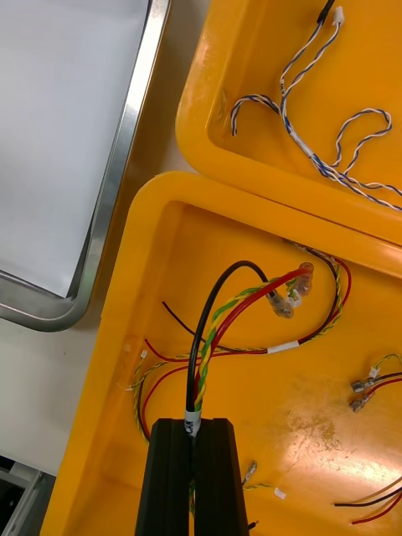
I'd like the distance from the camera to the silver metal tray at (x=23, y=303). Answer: 9.6 in.
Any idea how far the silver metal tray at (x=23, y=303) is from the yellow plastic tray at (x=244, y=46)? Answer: 9.0 in.
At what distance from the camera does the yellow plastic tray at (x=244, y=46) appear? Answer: 7.8 in.
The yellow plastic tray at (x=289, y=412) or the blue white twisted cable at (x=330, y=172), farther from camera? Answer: The yellow plastic tray.
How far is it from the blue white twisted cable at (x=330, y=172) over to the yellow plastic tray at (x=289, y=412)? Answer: 7.4 in.
